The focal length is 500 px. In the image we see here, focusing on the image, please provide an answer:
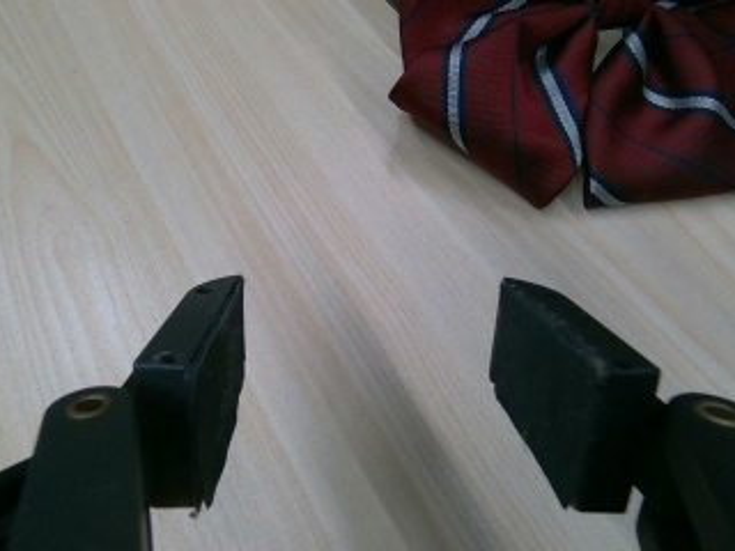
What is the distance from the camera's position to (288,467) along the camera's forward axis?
143 mm

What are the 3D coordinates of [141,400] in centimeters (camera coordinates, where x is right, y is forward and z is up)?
(-3.1, 6.6, -1.7)

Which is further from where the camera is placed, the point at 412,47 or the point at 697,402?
the point at 412,47

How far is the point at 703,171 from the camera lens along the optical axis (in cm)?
16.4

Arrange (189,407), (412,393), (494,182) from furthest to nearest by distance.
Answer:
(494,182) → (412,393) → (189,407)

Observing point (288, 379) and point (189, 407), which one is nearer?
point (189, 407)

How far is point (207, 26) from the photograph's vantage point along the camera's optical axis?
207 mm

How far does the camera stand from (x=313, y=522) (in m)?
0.138

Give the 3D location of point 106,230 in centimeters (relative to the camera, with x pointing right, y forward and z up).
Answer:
(-9.4, 17.2, 1.6)

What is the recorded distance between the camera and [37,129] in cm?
19.0

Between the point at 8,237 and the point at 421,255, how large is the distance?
15.0 centimetres

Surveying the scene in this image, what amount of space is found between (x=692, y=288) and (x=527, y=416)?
4.08 inches

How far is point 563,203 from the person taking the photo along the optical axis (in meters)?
0.174

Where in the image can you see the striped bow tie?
(614,92)

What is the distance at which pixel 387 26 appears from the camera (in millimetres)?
205

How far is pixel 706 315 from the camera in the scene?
0.159 meters

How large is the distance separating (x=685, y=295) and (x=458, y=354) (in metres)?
0.072

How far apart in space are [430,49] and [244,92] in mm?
76
